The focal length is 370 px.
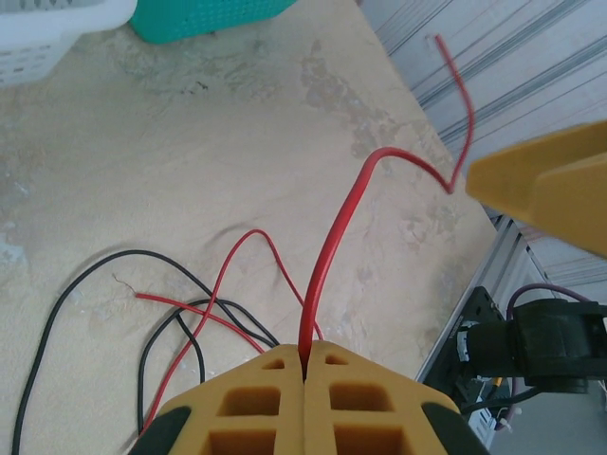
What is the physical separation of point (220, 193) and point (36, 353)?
17.6 centimetres

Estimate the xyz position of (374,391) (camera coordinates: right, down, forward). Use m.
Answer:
(0.014, 0.032, 0.071)

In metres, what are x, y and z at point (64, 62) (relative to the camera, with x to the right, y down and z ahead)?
(-0.184, -0.127, 0.286)

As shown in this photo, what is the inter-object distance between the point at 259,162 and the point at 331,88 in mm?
177

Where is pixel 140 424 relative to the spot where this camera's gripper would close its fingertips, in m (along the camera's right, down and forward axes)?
(-0.104, 0.095, 0.143)

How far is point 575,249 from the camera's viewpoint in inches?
24.57

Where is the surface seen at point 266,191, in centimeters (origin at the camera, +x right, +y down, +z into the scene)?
(-3.2, -3.2, 36.1)

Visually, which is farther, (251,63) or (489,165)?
(251,63)

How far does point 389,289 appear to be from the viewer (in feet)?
1.371

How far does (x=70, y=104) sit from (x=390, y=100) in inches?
16.73

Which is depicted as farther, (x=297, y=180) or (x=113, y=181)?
(x=297, y=180)

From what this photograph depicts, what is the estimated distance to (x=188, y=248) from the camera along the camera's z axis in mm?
296

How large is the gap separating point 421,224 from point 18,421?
1.466 ft

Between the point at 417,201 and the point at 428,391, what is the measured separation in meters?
0.468

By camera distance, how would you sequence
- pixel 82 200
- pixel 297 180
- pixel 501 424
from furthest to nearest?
pixel 501 424 → pixel 297 180 → pixel 82 200

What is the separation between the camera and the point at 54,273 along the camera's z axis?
238 millimetres

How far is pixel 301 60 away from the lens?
18.09 inches

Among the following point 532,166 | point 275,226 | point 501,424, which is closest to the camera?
point 532,166

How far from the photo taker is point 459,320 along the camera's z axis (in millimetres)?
472

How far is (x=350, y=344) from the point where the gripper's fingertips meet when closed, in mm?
284

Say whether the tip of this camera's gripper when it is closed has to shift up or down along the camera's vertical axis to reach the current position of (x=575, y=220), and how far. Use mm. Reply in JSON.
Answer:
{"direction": "up", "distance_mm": 35}

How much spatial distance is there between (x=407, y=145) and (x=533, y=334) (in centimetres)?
29.5

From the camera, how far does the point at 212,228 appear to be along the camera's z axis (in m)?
0.315

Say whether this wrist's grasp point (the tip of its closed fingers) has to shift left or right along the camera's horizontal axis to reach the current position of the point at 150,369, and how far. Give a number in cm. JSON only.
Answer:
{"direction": "left", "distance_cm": 10.4}

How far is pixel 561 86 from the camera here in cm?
53.6

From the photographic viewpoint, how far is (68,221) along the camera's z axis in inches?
9.94

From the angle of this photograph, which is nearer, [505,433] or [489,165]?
[489,165]
